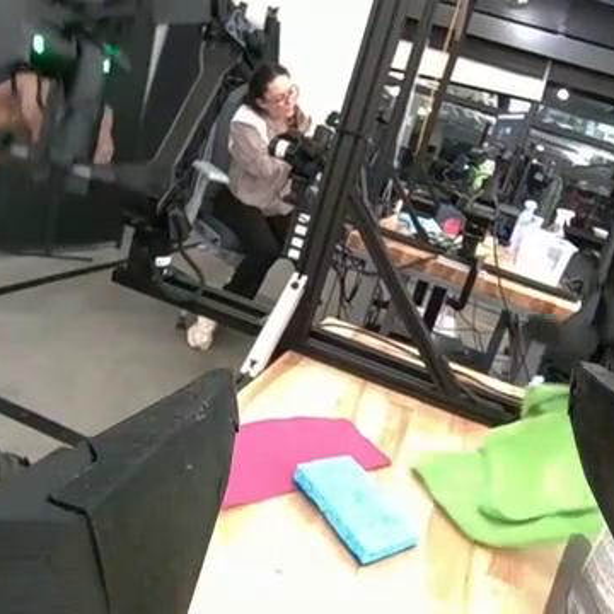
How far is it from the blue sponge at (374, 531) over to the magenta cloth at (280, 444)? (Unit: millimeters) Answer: About 142 mm apart.
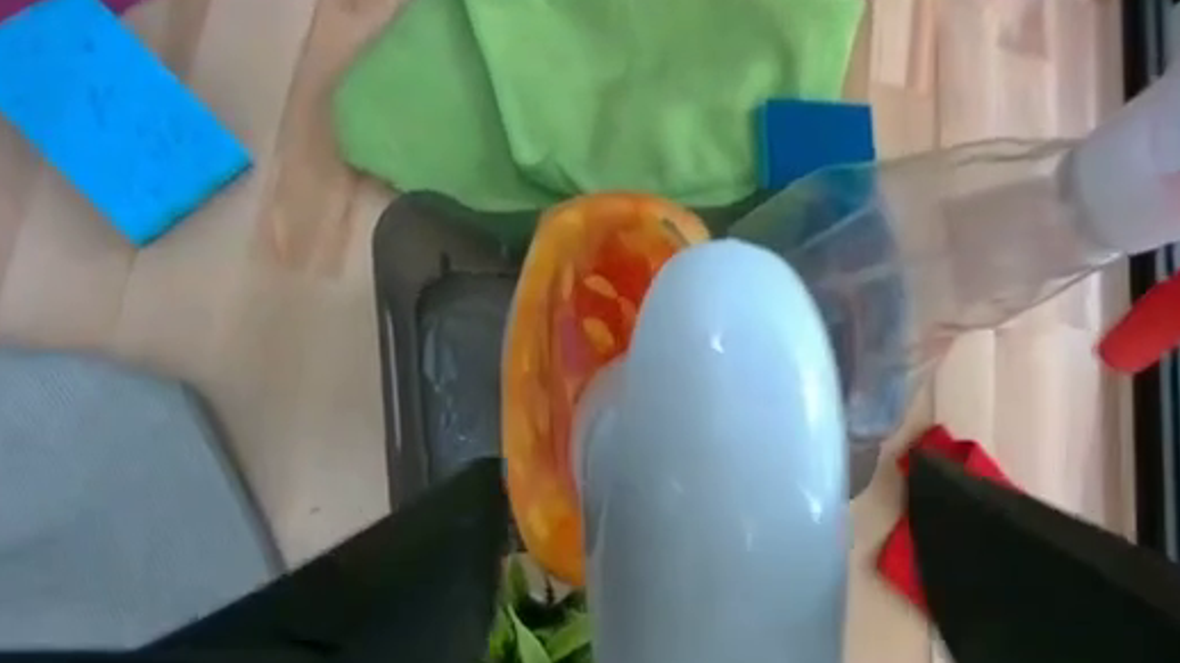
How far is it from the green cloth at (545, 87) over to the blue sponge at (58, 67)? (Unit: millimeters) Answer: About 214 mm apart.
